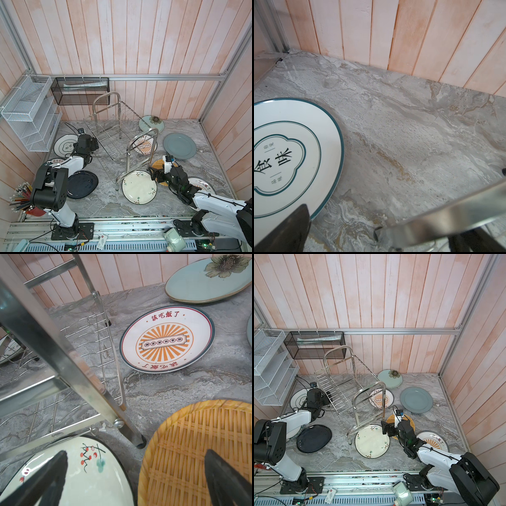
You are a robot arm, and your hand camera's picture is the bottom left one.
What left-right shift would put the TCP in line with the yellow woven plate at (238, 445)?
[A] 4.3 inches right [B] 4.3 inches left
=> A
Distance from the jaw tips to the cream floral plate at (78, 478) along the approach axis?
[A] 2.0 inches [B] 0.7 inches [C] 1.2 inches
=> A
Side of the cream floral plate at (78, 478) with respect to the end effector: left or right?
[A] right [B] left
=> B
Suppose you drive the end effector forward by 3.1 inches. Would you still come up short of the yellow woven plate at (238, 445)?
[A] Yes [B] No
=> B
